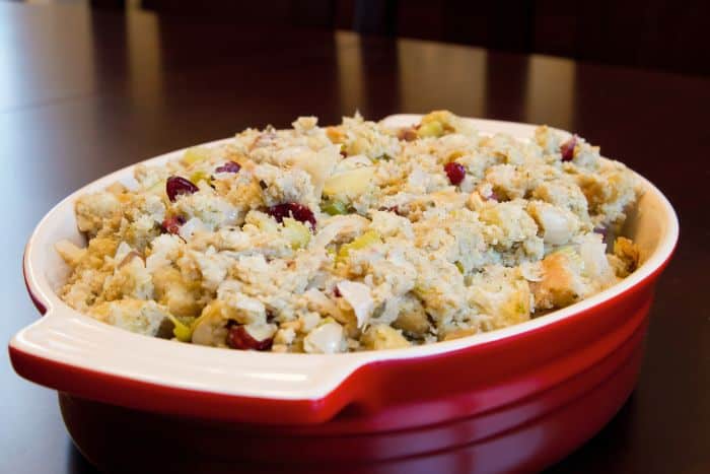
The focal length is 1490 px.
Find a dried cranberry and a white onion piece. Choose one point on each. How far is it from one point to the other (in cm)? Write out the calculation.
Dried cranberry: at (292, 212), depth ~ 52.0 cm
White onion piece: at (357, 299), depth ~ 46.1 cm
Difference in the image plane ~ 3.6 cm
Depth difference = 52.0 - 46.1 = 5.9 cm
Distance = sqrt(difference in the image plane**2 + depth difference**2) = sqrt(3.6**2 + 5.9**2) = 6.9 cm
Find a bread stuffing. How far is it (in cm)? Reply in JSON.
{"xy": [352, 237], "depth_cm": 51.1}
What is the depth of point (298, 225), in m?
0.511
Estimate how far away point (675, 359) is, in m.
0.570
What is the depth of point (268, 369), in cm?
42.3
